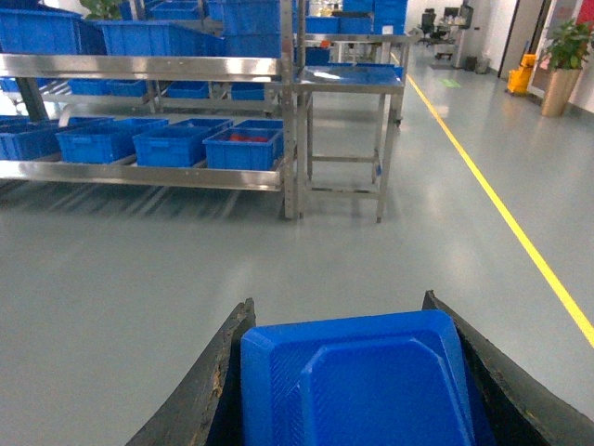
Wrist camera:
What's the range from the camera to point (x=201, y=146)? Roughly 2.17m from the viewpoint.
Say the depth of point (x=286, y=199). Approximately 2.15m.
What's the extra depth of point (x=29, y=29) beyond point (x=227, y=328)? 1.60m behind.
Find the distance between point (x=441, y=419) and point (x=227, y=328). Straight line: 0.04m.
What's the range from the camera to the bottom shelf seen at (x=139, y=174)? I'd say 2.01m.
